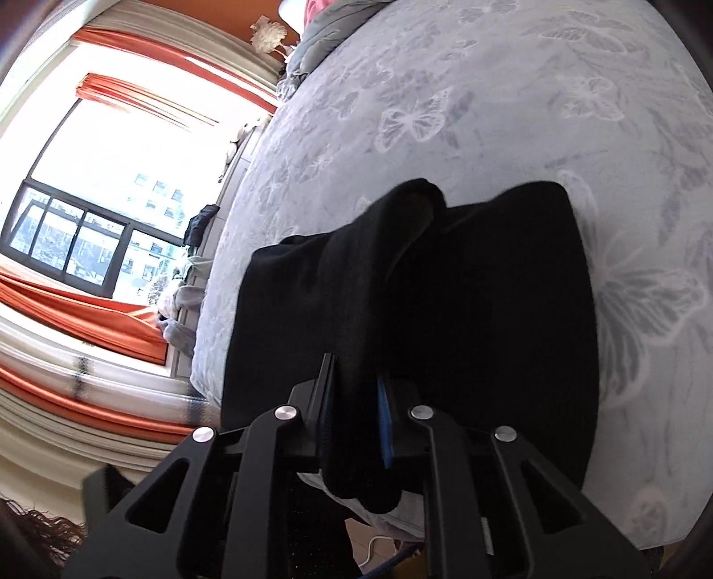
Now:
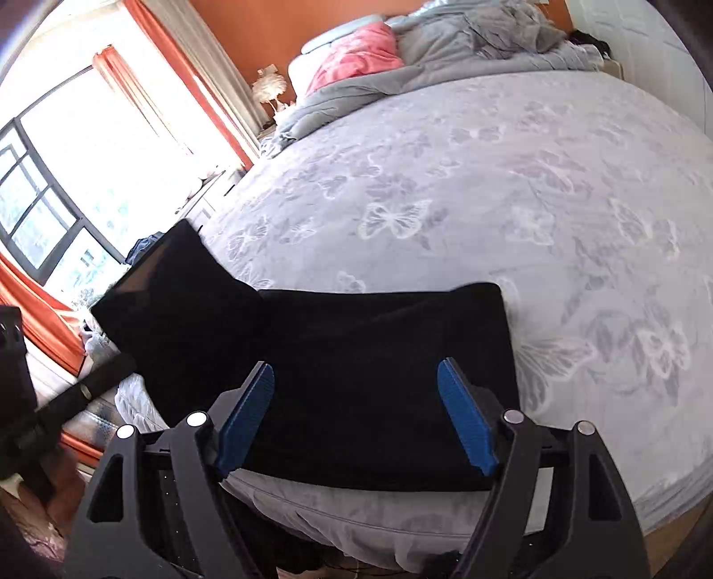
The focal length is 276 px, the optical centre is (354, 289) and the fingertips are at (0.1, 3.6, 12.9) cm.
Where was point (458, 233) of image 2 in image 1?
[492, 119]
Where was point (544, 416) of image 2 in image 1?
[634, 402]
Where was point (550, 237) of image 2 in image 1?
[617, 109]
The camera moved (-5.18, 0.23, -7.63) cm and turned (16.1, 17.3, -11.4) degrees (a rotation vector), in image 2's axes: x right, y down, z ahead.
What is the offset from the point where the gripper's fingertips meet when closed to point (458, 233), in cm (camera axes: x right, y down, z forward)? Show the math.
Same point in image 1: (492, 119)
Lens distortion: too large to triangulate
Depth ≈ 31.8 cm
Right of the camera ≈ 12.8 cm
Down from the camera ≈ -6.9 cm
From the fingertips = (right, down, depth) - fingertips = (12.8, -6.9, 31.8) - (0.1, 3.6, 12.9) = (12.7, -10.5, 18.9) cm
Between the fingers? no
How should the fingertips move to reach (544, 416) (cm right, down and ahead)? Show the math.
Same point in image 1: (634, 402)
Lens distortion: too large to triangulate
Depth ≈ 15.8 cm
Right of the camera ≈ 14.7 cm
Down from the camera ≈ 9.9 cm
From the fingertips = (right, down, depth) - fingertips = (14.7, 9.9, 15.8) - (0.1, 3.6, 12.9) = (14.6, 6.3, 2.9) cm
Between the fingers? no
